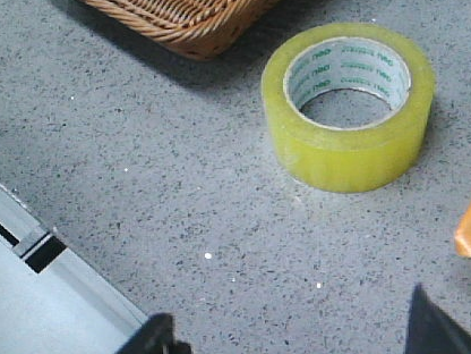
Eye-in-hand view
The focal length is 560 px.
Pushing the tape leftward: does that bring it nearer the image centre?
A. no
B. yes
B.
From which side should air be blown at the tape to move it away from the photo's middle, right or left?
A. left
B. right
A.
